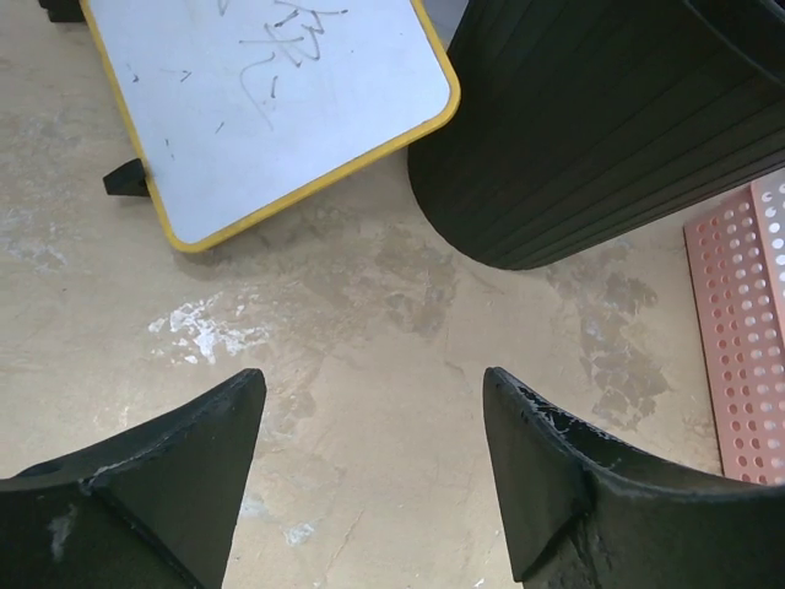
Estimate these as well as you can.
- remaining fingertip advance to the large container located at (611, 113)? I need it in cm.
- 14.3 cm.
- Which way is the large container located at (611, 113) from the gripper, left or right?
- Right.
